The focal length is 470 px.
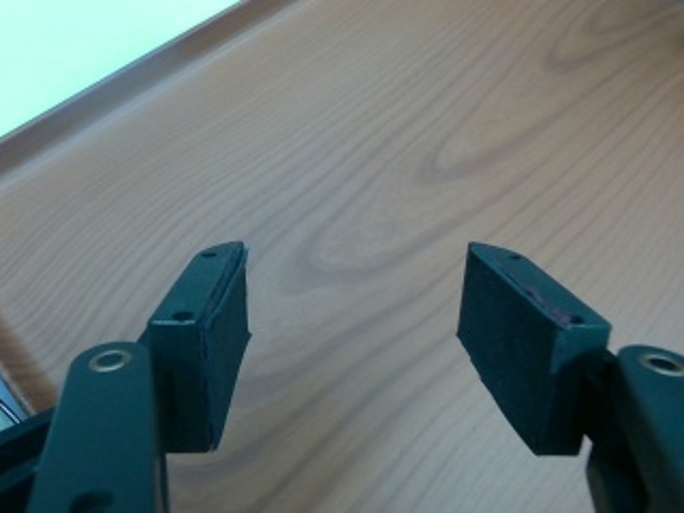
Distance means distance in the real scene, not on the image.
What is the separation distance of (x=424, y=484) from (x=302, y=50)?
0.636ft

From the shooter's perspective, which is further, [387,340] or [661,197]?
[661,197]

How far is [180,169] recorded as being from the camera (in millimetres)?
187

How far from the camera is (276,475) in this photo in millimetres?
147

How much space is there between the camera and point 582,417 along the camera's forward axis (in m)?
0.077

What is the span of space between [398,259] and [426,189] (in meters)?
0.036

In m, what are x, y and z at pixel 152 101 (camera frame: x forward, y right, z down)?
(0.199, -0.084, -0.068)

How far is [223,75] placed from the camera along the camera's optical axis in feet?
0.691

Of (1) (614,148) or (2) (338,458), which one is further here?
(1) (614,148)

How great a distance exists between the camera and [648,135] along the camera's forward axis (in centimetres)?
23.1

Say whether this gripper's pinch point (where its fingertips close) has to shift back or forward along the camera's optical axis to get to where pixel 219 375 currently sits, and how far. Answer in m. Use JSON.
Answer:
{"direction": "back", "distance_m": 0.035}

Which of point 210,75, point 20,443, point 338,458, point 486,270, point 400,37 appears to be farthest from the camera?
point 400,37

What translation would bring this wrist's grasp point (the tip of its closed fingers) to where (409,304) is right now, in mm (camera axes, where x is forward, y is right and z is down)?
(64, 23, 11)

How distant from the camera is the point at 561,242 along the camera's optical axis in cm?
19.9

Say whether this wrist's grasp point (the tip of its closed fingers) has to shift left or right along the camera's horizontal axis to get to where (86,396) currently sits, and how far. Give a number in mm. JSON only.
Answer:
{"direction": "left", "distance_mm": 35}

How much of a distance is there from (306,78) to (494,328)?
0.542ft

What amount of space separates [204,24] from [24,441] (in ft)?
0.649

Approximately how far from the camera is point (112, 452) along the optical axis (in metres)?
0.051

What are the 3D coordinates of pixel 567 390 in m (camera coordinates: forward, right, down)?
(0.077, 0.036, 0.021)

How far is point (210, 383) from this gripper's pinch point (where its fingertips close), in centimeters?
4.7

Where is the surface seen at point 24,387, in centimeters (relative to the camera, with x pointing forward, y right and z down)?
(14.0, -10.1, 4.2)

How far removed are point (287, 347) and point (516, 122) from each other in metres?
0.150

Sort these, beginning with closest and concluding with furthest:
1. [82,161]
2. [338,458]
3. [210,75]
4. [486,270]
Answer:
[486,270], [338,458], [82,161], [210,75]

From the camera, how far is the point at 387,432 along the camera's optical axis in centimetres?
15.7

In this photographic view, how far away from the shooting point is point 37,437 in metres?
0.064

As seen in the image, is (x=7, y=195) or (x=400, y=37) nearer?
(x=7, y=195)

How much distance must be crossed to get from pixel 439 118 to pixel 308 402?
0.140 meters
